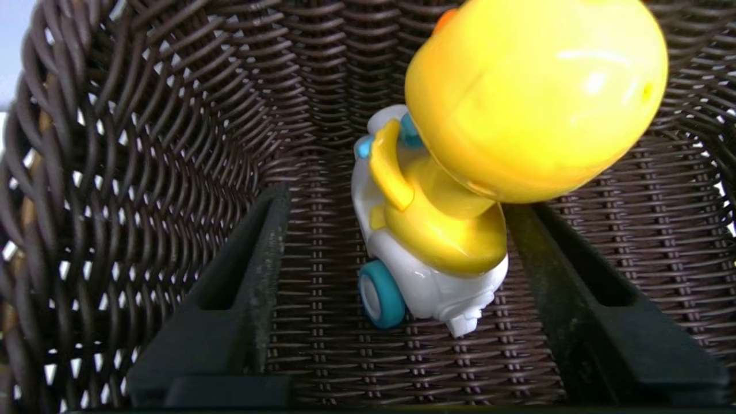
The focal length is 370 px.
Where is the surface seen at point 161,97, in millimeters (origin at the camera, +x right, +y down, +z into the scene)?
(-70, -38, 125)

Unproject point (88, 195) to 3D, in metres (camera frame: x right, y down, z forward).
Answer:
(-0.073, -0.004, 0.097)

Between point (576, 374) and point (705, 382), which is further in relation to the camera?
point (576, 374)

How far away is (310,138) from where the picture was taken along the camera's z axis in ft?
0.625

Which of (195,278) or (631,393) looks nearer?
(631,393)

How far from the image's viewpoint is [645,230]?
0.184 m

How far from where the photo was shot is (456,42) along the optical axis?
77mm

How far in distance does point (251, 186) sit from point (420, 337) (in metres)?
0.108

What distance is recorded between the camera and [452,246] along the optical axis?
11.2 cm

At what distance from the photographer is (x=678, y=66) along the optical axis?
16.0 cm

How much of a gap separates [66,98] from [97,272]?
0.045 meters

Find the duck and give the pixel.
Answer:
(460, 190)

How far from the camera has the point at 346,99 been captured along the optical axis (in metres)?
0.171

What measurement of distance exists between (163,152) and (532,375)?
0.576ft

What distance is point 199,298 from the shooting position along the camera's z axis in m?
0.078

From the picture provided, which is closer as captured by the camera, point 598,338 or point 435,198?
point 598,338

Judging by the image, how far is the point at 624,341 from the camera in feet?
0.227

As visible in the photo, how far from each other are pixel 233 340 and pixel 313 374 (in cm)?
10.7
